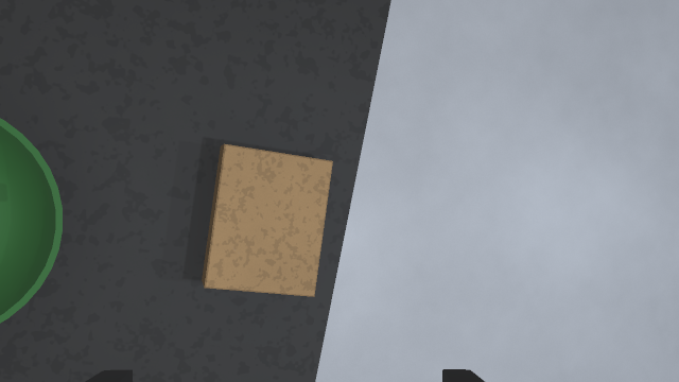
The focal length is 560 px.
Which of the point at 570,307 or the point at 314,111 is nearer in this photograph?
the point at 314,111

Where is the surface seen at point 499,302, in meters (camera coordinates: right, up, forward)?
(0.104, -0.073, 0.364)

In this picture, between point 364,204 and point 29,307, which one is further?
point 364,204

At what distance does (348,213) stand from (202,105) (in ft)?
0.340

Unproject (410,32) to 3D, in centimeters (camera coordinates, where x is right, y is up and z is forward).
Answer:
(4.3, 9.7, 34.1)

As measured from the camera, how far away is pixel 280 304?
320 mm

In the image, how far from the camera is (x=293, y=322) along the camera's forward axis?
1.057 ft

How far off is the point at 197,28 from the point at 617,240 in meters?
0.311

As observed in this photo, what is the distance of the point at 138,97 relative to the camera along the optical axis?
295 millimetres

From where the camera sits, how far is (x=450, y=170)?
351 millimetres

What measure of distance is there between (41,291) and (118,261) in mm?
39

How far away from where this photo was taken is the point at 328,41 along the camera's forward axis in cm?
32.5

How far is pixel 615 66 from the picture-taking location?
1.269 feet

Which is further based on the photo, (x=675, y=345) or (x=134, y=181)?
(x=675, y=345)

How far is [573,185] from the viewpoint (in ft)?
1.242

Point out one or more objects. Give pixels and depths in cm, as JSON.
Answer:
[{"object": "box", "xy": [266, 222], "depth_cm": 29.2}]

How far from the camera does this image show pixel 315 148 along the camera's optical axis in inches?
12.75
